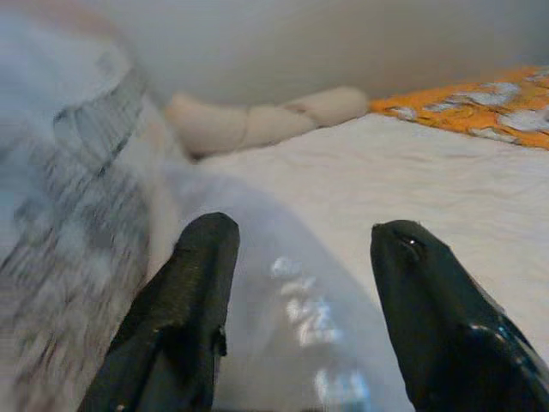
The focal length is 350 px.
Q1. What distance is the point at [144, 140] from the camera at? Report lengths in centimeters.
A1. 52.1 centimetres.

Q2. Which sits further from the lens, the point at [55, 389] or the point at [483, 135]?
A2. The point at [483, 135].

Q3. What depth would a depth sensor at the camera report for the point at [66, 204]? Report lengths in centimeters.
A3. 21.3 centimetres.

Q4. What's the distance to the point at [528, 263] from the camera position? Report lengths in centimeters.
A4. 49.6 centimetres.

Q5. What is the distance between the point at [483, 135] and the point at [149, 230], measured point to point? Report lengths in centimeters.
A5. 90.6 centimetres.

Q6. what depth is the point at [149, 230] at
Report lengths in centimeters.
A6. 34.1 centimetres.

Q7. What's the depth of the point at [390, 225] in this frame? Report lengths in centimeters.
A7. 9.4 centimetres.

